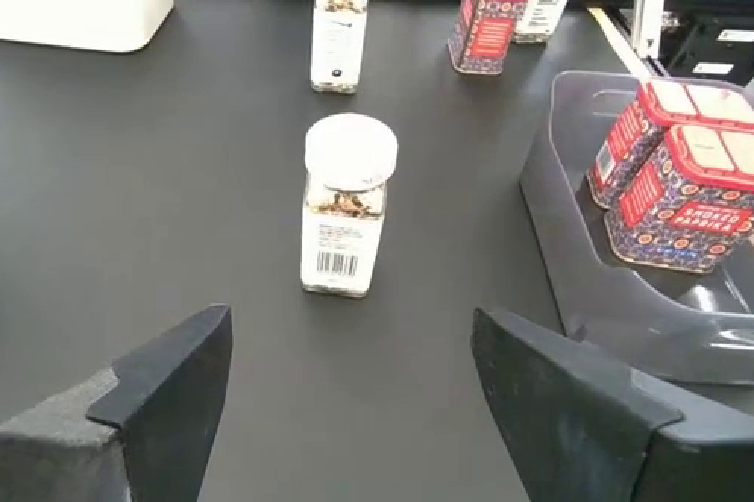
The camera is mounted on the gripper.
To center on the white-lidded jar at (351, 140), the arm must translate right.
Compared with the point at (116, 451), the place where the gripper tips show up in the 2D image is higher.
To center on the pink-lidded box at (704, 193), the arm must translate right.
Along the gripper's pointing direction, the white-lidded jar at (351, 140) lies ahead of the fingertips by 0.151 m.
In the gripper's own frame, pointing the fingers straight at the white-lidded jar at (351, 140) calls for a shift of 0.012 m to the right and 0.023 m up.
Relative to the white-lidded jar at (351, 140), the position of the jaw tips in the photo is lower.
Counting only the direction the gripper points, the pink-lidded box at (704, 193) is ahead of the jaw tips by 0.175 m.
